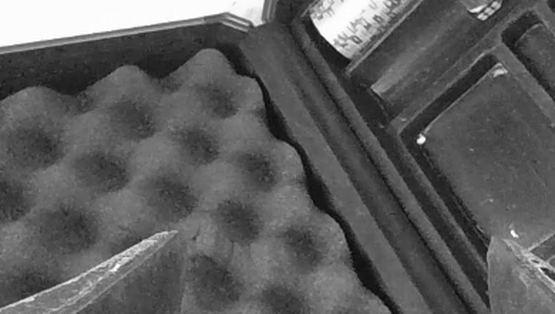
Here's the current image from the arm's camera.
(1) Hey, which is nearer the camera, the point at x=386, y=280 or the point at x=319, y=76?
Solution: The point at x=386, y=280.
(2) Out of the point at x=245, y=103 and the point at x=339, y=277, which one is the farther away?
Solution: The point at x=245, y=103 is further.
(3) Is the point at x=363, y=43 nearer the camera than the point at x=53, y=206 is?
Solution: Nope.
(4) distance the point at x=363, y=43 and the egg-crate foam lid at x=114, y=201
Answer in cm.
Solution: Straight line: 15.9 cm.
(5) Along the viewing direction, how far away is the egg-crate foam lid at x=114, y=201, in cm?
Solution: The camera is 30.7 cm from the egg-crate foam lid at x=114, y=201.
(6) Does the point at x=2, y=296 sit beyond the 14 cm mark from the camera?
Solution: Yep.
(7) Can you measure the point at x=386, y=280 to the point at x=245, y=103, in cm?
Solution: Best guess: 13.5 cm.
